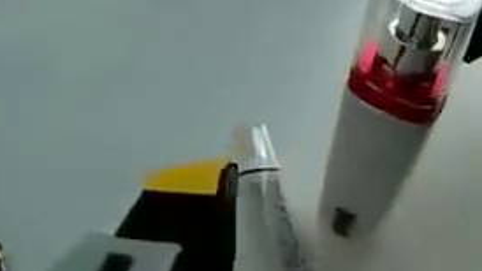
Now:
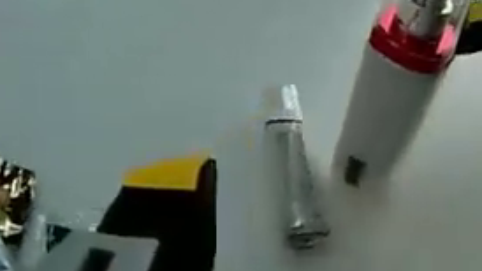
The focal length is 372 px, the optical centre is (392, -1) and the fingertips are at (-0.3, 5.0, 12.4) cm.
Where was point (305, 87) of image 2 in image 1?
[278, 124]
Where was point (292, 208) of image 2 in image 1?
out of view
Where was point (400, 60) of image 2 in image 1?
[386, 107]
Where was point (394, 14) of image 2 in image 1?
[376, 52]
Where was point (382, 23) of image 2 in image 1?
[362, 63]
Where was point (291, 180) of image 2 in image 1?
[272, 238]
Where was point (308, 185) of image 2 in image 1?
[293, 242]
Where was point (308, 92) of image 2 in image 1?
[282, 129]
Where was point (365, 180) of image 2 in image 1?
[355, 232]
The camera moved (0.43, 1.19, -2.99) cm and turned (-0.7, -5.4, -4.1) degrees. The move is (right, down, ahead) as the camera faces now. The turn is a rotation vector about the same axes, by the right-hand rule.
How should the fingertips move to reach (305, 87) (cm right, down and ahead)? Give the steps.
Match in image 1: (278, 124)
Lens distortion: too large to triangulate
Estimated depth ≈ 30.4 cm
Right of the camera ≈ -7.4 cm
Down from the camera ≈ 7.5 cm
From the fingertips = (right, down, depth) - fingertips = (-7.4, 7.5, 30.4) - (-0.3, 5.0, 12.4) = (-7.1, 2.5, 18.0) cm
Would the fingertips close on that exact spot? no
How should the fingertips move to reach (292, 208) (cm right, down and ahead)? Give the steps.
Match in image 1: out of view, so can't triangulate
Estimated depth ≈ 17.6 cm
Right of the camera ≈ -5.5 cm
Down from the camera ≈ 11.5 cm
From the fingertips = (right, down, depth) - fingertips = (-5.5, 11.5, 17.6) - (-0.3, 5.0, 12.4) = (-5.2, 6.5, 5.2) cm
Would the fingertips close on that exact spot? no
